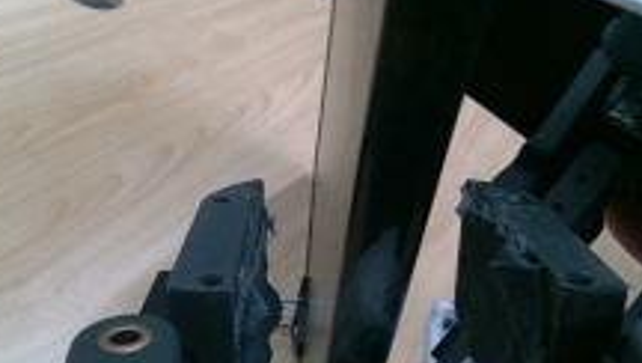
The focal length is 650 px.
Query: Camera-wise, point column 581, row 182 or point column 81, row 293, which is closer?
Result: Between point column 581, row 182 and point column 81, row 293, the one that comes first in depth is point column 581, row 182.
Query: I wonder if point column 132, row 60 is further away from the camera than point column 251, row 361.
Result: Yes
Query: Between point column 72, row 138 and point column 236, row 40, which is nearer the lens?
Result: Of point column 236, row 40 and point column 72, row 138, the camera is closer to point column 72, row 138.
Query: How far is point column 78, row 55 from me, looking through this camera?
Result: Relative to the camera, point column 78, row 55 sits at a depth of 468 millimetres.
